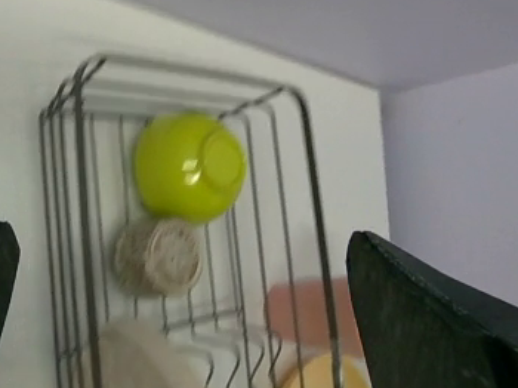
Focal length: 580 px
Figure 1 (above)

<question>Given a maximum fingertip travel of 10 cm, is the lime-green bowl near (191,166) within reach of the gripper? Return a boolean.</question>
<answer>False</answer>
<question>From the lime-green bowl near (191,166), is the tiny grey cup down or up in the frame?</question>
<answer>down</answer>
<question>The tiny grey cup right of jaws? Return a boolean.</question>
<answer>False</answer>
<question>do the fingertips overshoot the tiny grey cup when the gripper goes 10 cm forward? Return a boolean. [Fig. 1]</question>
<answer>False</answer>
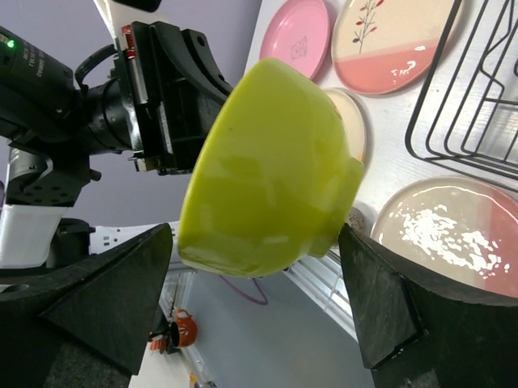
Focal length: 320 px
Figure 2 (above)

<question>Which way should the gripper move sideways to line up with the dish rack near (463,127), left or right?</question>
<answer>right</answer>
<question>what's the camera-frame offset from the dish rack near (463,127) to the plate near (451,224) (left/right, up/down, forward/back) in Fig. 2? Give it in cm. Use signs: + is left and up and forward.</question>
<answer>(1.4, -12.1, 0.0)</answer>
